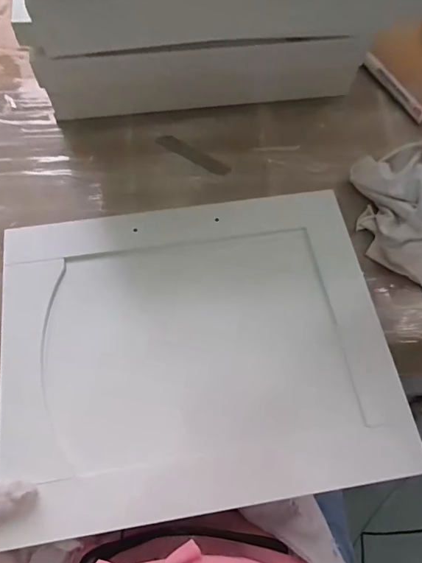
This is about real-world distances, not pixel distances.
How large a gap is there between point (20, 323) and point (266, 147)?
1.225ft

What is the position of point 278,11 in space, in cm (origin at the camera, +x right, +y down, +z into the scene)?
(7.6, -29.4, 51.2)

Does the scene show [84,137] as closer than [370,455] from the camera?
No

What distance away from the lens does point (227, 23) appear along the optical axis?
51.6 centimetres

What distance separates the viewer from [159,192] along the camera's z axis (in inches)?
19.87

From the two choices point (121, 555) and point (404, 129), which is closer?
point (121, 555)

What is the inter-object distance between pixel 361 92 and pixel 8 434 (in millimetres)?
606

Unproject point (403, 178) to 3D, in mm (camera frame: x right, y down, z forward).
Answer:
(222, -113, 496)

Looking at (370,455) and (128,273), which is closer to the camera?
(370,455)

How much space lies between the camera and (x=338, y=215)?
19.61 inches

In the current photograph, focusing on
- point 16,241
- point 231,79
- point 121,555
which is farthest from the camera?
point 231,79

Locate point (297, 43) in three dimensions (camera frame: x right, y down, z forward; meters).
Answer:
(0.099, -0.262, 0.514)

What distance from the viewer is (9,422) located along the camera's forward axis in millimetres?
368

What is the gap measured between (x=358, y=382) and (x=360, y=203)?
23.3 cm

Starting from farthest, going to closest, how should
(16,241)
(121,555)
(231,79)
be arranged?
(231,79) → (16,241) → (121,555)

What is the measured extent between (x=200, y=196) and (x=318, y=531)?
40.7cm

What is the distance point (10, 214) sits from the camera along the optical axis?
19.83 inches

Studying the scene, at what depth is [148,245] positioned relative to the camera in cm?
49.4

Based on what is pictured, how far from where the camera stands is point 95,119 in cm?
58.3

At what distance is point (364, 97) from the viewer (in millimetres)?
603

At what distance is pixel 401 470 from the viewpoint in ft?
1.174

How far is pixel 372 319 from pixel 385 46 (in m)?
0.425

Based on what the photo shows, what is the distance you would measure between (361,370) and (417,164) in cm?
26.0
